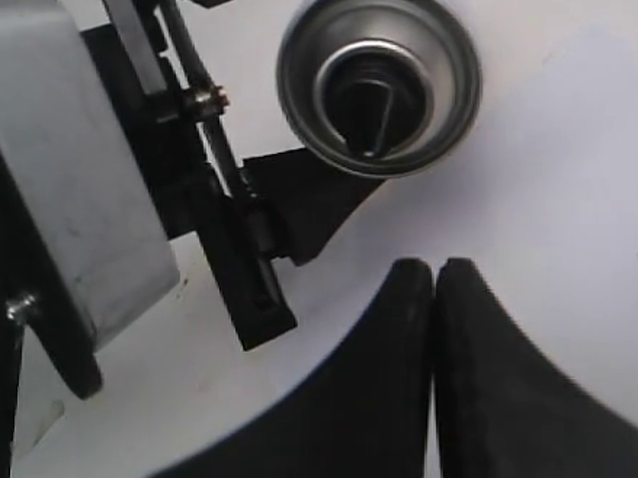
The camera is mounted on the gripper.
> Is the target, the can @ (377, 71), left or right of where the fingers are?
left
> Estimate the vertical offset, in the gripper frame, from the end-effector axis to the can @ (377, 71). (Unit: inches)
up 1.1
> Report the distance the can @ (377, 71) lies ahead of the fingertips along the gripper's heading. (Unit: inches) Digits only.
3.2
